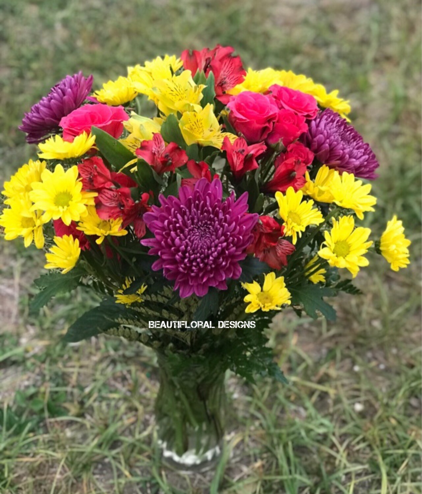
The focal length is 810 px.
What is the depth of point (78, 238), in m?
0.964
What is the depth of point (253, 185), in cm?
97.3
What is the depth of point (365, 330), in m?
1.744
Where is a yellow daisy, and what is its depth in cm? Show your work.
Pixel: (60, 195)
Edges: (32, 185), (92, 204)
Span in the image = sqrt((92 - 32)**2 + (204 - 185)**2) = 63 px
Actual span ~ 7.1 cm
Distance = focal length * actual span / span in the image = 810 * 7.1 / 63 = 91.3 cm
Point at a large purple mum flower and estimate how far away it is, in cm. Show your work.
Pixel: (200, 236)
Edges: (179, 294), (221, 182)
Span in the image = sqrt((221 - 179)**2 + (294 - 182)**2) = 120 px
Actual span ~ 13.2 cm
Distance = focal length * actual span / span in the image = 810 * 13.2 / 120 = 89.1 cm
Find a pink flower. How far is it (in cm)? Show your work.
Pixel: (94, 119)
Edges: (59, 125), (128, 116)
Span in the image = sqrt((128 - 59)**2 + (125 - 116)**2) = 70 px
Actual span ~ 8.2 cm
Distance = focal length * actual span / span in the image = 810 * 8.2 / 70 = 94.9 cm
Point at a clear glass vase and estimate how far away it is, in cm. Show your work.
Pixel: (189, 411)
Edges: (186, 356), (193, 471)
Span in the image = sqrt((193 - 186)**2 + (471 - 356)**2) = 115 px
Actual span ~ 18.4 cm
Distance = focal length * actual span / span in the image = 810 * 18.4 / 115 = 129.6 cm
